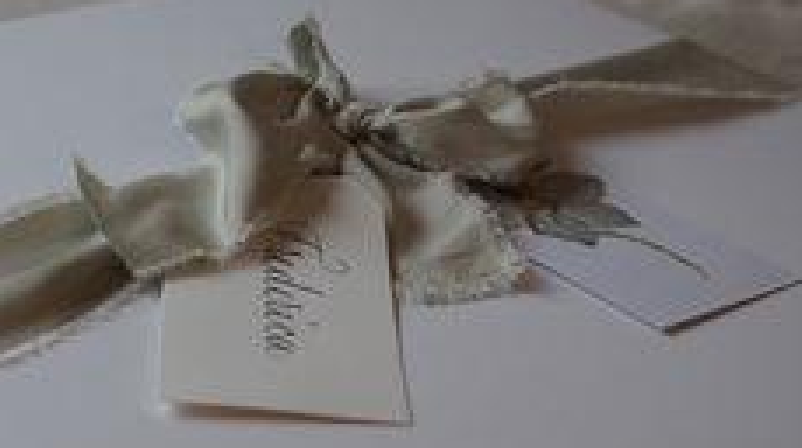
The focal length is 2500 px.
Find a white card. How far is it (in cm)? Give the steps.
Position in the image: (660, 271)
Opposite edges: (516, 239), (800, 281)
Apparent size = √((800 - 516)² + (281 - 239)²) = 287 px
Real size ≈ 6.5 cm
Depth = focal length · real size / apparent size = 2500 · 6.5 / 287 = 56.6 cm
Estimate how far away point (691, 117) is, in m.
0.651
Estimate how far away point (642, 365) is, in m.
0.533
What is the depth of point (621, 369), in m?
0.531
